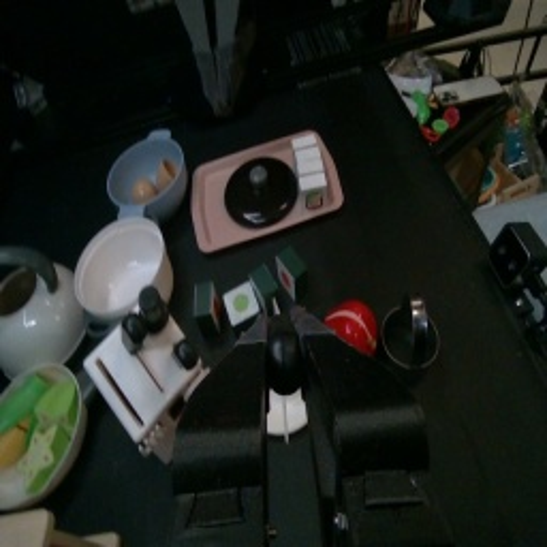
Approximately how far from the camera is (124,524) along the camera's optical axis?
319mm

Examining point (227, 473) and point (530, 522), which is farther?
point (530, 522)

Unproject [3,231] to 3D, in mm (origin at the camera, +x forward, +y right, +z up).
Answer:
(544, -445, 55)

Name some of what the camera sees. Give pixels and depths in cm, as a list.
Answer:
- pink tray (268, 195): 47.9 cm

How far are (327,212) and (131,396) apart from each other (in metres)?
0.303

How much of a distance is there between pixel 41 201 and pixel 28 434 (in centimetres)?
35.0

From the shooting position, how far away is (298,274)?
38.6 centimetres

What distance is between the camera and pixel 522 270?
353mm

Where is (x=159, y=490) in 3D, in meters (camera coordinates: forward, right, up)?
(0.330, -0.115, -0.160)

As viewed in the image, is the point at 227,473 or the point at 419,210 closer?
the point at 227,473

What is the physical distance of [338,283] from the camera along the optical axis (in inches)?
16.37

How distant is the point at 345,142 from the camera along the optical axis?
0.535 metres

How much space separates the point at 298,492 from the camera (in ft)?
1.029

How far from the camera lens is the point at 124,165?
511mm

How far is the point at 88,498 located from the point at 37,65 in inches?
26.19

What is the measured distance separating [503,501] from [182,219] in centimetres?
45.2

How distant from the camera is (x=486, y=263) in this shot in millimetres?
402

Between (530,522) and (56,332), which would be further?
(56,332)
